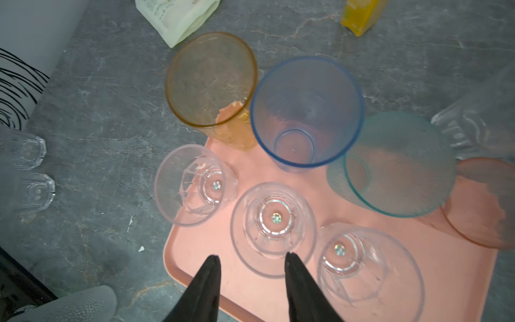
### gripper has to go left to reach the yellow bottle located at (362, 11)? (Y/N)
N.

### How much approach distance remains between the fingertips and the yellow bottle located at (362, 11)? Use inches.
10 in.

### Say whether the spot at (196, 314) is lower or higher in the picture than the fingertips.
Lower.

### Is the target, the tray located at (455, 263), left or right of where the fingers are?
Right.

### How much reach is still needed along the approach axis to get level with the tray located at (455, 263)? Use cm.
8 cm.

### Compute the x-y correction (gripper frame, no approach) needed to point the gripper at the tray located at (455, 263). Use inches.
Right: 10 in, down: 4 in.

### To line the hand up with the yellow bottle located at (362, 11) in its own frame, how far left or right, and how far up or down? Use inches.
Right: 6 in, up: 6 in.

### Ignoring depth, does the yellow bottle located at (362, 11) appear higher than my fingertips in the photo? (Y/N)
Y.

